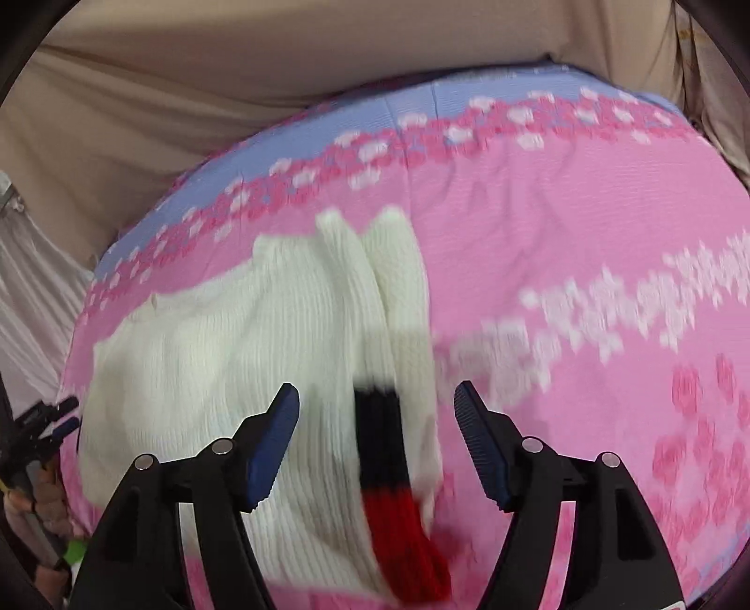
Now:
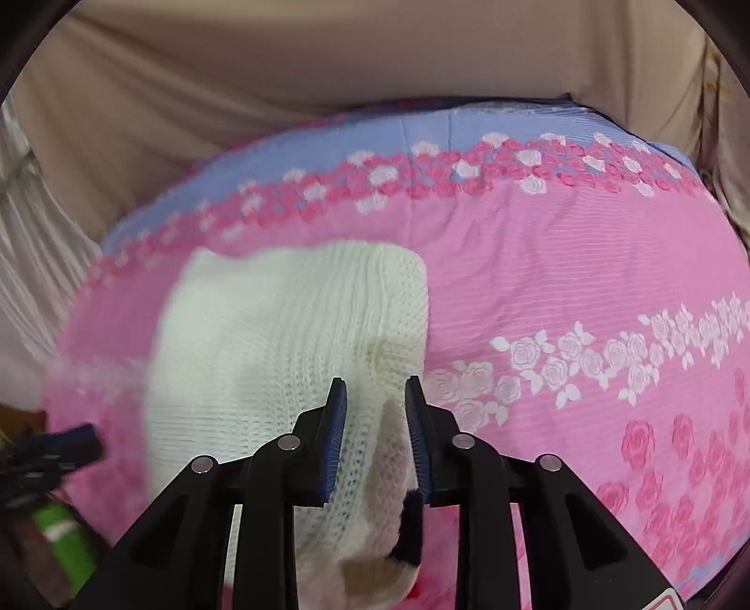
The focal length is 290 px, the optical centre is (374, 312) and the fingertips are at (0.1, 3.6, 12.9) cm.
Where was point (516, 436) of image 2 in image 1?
[565, 403]
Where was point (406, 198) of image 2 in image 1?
[401, 168]
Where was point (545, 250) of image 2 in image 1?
[556, 200]
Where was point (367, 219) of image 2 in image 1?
[363, 194]
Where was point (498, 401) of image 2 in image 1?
[538, 365]
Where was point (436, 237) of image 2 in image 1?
[439, 201]
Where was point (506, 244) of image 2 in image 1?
[515, 199]
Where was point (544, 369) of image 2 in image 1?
[581, 322]
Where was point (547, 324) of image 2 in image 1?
[574, 274]
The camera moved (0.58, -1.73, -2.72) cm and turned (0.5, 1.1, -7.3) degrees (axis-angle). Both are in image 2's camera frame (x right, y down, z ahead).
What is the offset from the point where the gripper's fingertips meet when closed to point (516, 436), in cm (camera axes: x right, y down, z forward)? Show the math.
Same point in image 1: (565, 403)
Lens distortion: too large to triangulate
Depth ≈ 17.0 cm
Right of the camera ≈ 9.9 cm
Down from the camera ≈ 8.5 cm
Offset = (right, down, depth) - fingertips = (9.9, 8.5, 17.0) - (0.1, 3.6, 12.9) = (9.8, 4.9, 4.1) cm
Between the fingers? no
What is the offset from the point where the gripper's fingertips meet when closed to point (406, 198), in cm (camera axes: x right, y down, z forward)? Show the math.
Same point in image 1: (401, 168)
Lens distortion: too large to triangulate
Depth ≈ 31.5 cm
Right of the camera ≈ 3.7 cm
Down from the camera ≈ -13.2 cm
Offset = (right, down, depth) - fingertips = (3.7, -13.2, 31.5) - (0.1, 3.6, 12.9) = (3.6, -16.8, 18.6) cm
Between the fingers? no
